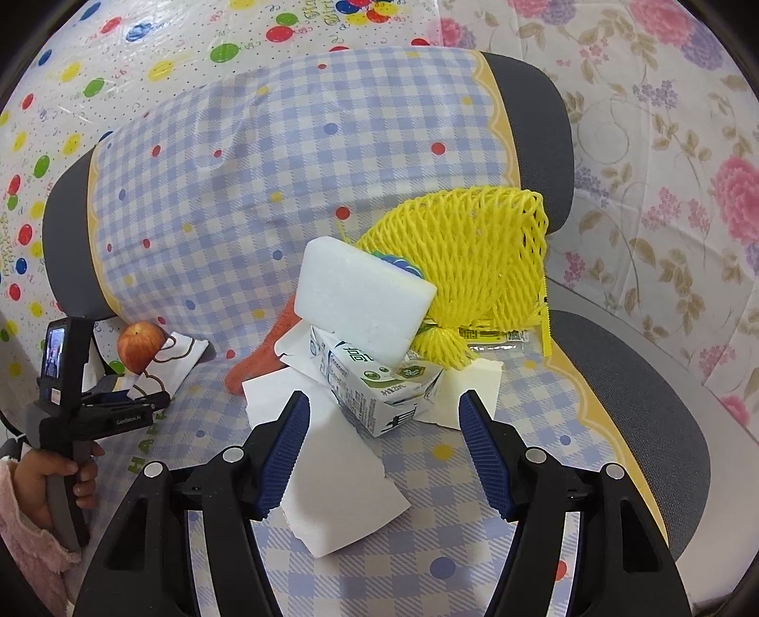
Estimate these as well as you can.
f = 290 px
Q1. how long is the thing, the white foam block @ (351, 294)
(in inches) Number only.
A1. 3.9

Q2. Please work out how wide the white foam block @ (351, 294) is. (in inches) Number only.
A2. 2.8

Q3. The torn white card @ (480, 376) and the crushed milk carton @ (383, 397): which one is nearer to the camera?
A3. crushed milk carton

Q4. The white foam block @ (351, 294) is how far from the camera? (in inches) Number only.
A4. 8.4

